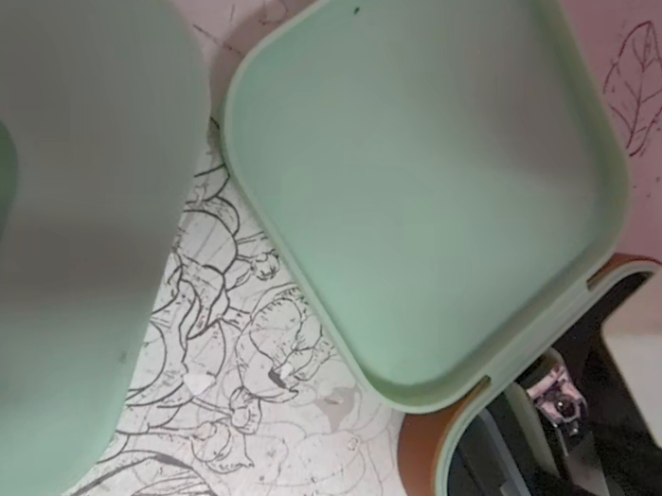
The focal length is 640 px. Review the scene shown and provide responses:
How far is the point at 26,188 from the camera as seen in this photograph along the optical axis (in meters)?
0.117

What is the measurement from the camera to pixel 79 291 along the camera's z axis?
0.407 feet

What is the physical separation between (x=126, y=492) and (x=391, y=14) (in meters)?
0.139

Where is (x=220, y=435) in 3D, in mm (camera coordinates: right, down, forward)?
(-31, 49, 172)

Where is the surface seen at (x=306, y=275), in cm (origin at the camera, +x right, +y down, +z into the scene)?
(-0.8, 0.7, 17.6)

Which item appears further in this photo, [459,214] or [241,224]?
[459,214]

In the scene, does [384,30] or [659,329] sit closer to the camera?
[659,329]

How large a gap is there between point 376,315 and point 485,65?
0.076 metres

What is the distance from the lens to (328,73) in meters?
0.170

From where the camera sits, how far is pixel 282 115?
16.5cm

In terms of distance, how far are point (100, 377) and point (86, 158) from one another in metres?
0.042

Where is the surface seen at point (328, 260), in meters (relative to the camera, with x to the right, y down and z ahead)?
(-0.002, 0.004, 0.178)

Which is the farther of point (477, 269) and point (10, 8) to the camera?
point (477, 269)

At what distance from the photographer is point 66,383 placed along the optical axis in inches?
4.93

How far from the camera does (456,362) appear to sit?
0.658 feet

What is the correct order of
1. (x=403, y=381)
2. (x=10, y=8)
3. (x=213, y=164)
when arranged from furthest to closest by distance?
(x=403, y=381) → (x=213, y=164) → (x=10, y=8)

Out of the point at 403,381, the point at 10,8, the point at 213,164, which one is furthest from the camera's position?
the point at 403,381

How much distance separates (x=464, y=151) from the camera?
0.636 feet

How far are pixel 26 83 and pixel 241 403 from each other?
0.096 m

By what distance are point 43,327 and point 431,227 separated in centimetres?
11.3

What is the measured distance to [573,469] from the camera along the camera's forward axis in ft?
0.684

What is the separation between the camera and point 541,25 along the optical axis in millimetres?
200

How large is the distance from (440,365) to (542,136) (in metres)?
0.074
